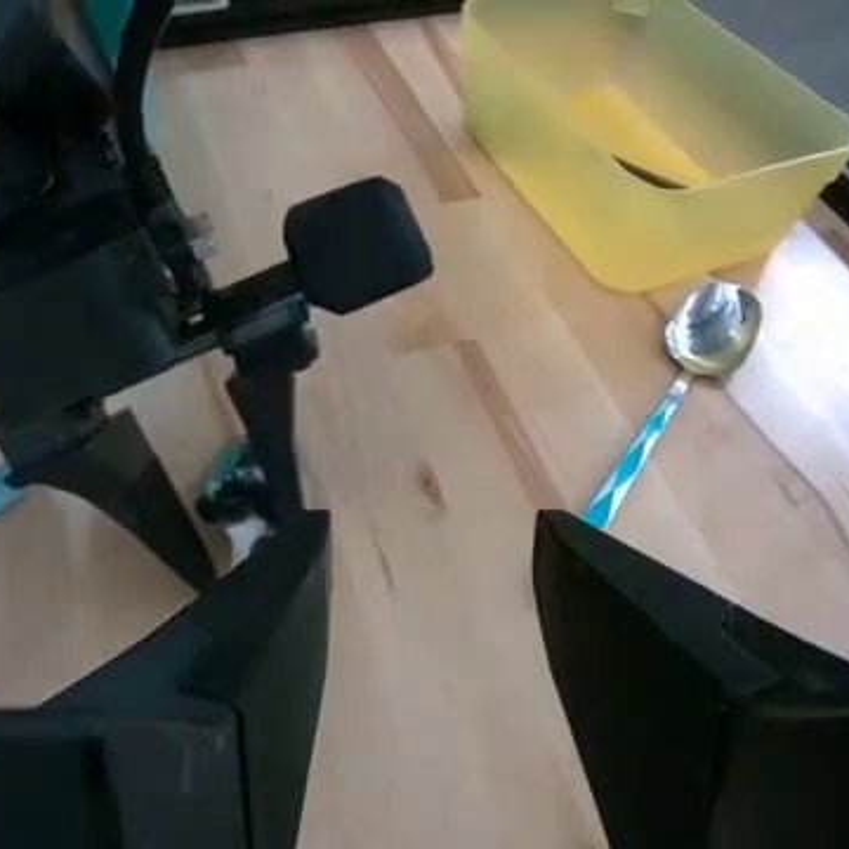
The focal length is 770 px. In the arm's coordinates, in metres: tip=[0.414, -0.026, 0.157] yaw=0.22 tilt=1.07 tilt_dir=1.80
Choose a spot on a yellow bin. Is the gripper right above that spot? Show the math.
Yellow bin: pixel (668, 145)
Where the gripper would land: (415, 827)
Gap right in the image: about 0.160 m
Gap up in the image: about 0.362 m
Image right, in the arm's axes = (cos(yaw), sin(yaw)) = (cos(0.22), sin(0.22)) = (0.976, 0.218)
Image up, in the arm's axes = (-sin(yaw), cos(yaw)) = (-0.218, 0.976)
Move = gap right * image right + gap up * image up = 0.160 * (0.976, 0.218) + 0.362 * (-0.218, 0.976) = (0.077, 0.388) m
Goal = tip + move = (0.414, -0.026) + (0.077, 0.388) = (0.491, 0.362) m
Length of the move = sqrt(0.077^2 + 0.388^2) = 0.396 m
Lined up (within 0.02 m)? 0.396 >= 0.02, so no
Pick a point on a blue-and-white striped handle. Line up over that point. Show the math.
Blue-and-white striped handle: pixel (604, 505)
Where the gripper would land: (415, 827)
Gap right in the image: about 0.074 m
Gap up in the image: about 0.106 m
Image right, in the arm's axes = (cos(yaw), sin(yaw)) = (cos(0.22), sin(0.22)) = (0.976, 0.218)
Image up, in the arm's axes = (-sin(yaw), cos(yaw)) = (-0.218, 0.976)
Move = gap right * image right + gap up * image up = 0.074 * (0.976, 0.218) + 0.106 * (-0.218, 0.976) = (0.049, 0.120) m
Goal = tip + move = (0.414, -0.026) + (0.049, 0.120) = (0.463, 0.094) m
Length of the move = sqrt(0.049^2 + 0.120^2) = 0.130 m
Already lined up (within 0.02 m)? 0.130 >= 0.02, so no
